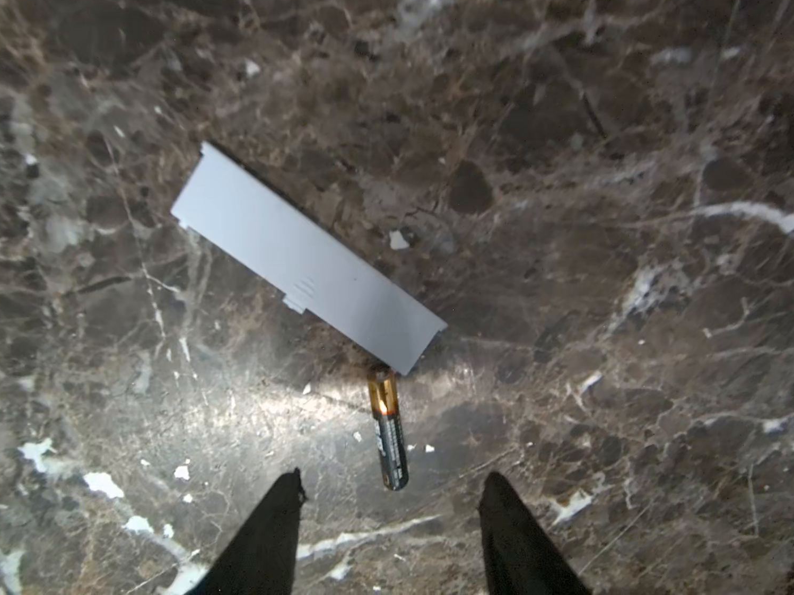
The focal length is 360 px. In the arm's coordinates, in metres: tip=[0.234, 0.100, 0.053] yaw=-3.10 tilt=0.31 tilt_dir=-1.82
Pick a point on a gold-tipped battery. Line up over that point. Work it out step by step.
Gold-tipped battery: pixel (379, 377)
Going straight down, the gripper lands at: (379, 413)
Gap right in the picture ≈ 0.000 m
Gap up in the picture ≈ 0.013 m
Picture right, in the arm's axes = (cos(yaw), sin(yaw)) = (cos(-3.10), sin(-3.10)) = (-0.999, -0.042)
Picture up, in the arm's axes = (-sin(yaw), cos(yaw)) = (0.042, -0.999)
Move = gap right × picture right + gap up × picture up = 0.000 × (-0.999, -0.042) + 0.013 × (0.042, -0.999) = (0.001, -0.013) m
Goal = tip + move = (0.234, 0.100) + (0.001, -0.013) = (0.235, 0.087) m
Distance to move = √(0.001² + (-0.013)²) = 0.013 m
Lined up before the move (within 0.02 m)? 0.013 < 0.02, so yes
